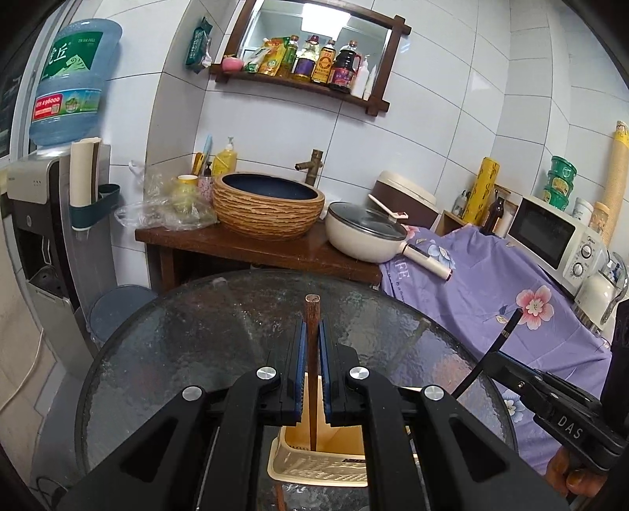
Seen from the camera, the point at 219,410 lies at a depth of 6.4 centimeters.
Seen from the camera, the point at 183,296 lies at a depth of 43.1 centimeters.
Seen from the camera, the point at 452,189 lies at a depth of 109.6 centimeters.
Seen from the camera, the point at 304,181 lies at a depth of 102.9 centimeters.
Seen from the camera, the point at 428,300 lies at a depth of 72.1 centimeters.
